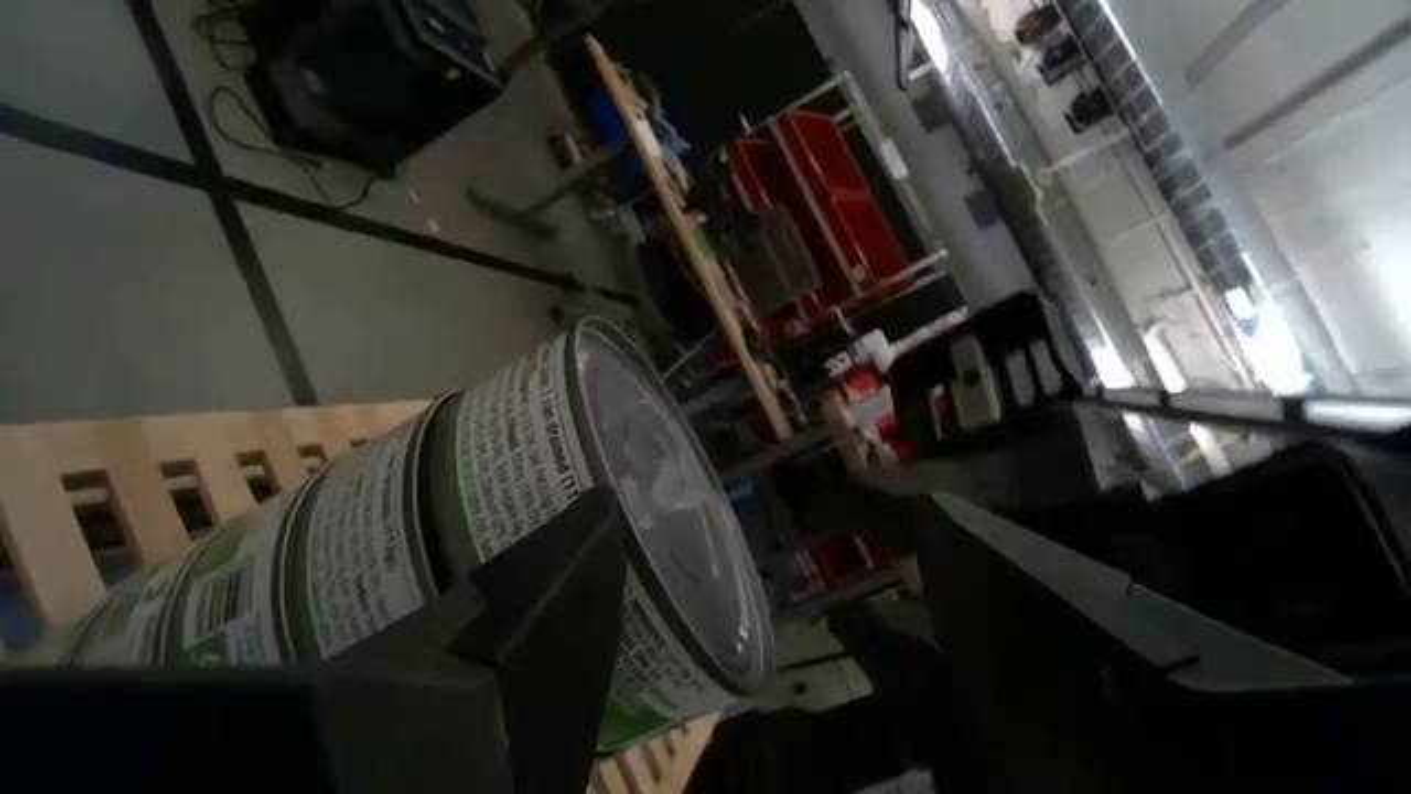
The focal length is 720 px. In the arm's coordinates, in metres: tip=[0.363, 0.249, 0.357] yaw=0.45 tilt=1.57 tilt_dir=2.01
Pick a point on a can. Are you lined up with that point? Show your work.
Can: at (320, 565)
Where the gripper would land if lowered straight down: (661, 586)
Gap right in the image ≈ -0.027 m
Gap up in the image ≈ 0.012 m
Image right, in the arm's axes = (cos(yaw), sin(yaw)) = (cos(0.45), sin(0.45)) = (0.900, 0.435)
Image up, in the arm's axes = (-sin(yaw), cos(yaw)) = (-0.435, 0.900)
Move = gap right × image right + gap up × image up = -0.027 × (0.900, 0.435) + 0.012 × (-0.435, 0.900) = (-0.030, -0.001) m
Target = tip + move = (0.363, 0.249) + (-0.030, -0.001) = (0.333, 0.248) m
Length of the move = √((-0.030)² + (-0.001)²) = 0.030 m
Lined up (within 0.02 m)? 0.030 ≥ 0.02, so no
